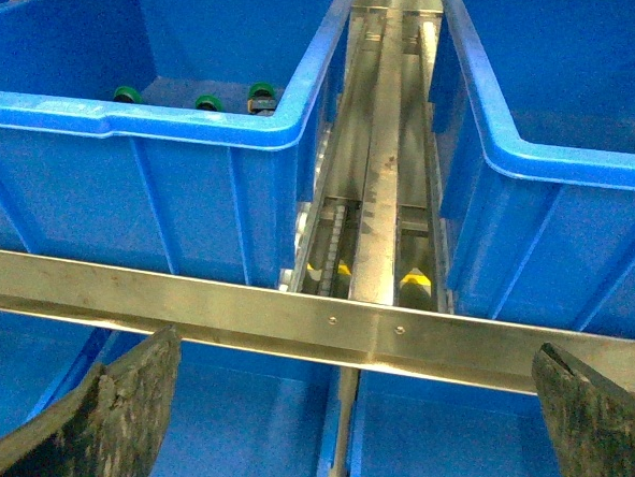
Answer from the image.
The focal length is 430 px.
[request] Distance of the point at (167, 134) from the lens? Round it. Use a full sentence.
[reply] From the look of it, the point at (167, 134) is 26 cm from the camera.
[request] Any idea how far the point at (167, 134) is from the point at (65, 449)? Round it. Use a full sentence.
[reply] From the point at (167, 134) to the point at (65, 449) it is 22 cm.
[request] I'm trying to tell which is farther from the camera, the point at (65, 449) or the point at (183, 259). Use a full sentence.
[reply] Measured from the camera, the farther of the point at (65, 449) and the point at (183, 259) is the point at (183, 259).
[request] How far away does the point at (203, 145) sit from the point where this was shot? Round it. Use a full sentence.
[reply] In camera coordinates, the point at (203, 145) has a depth of 27 cm.
